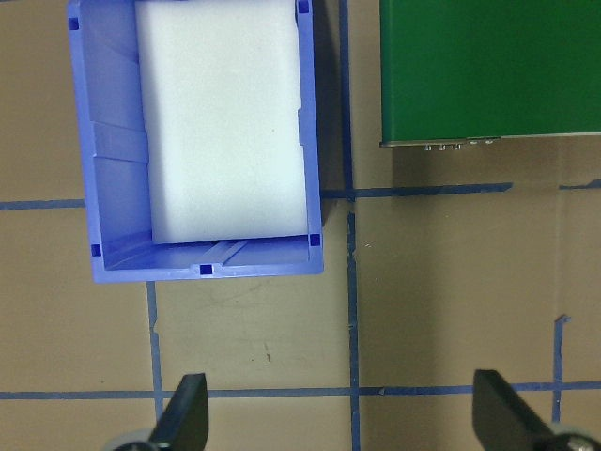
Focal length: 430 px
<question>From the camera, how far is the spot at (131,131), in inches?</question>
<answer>17.2</answer>
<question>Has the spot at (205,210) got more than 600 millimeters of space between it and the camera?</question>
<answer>Nope</answer>
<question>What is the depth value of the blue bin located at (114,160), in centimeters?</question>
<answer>40.3</answer>
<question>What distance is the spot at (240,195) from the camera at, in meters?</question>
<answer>0.473</answer>
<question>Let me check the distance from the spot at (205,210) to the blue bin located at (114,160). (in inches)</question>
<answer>4.3</answer>
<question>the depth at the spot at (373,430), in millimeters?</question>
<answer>531</answer>
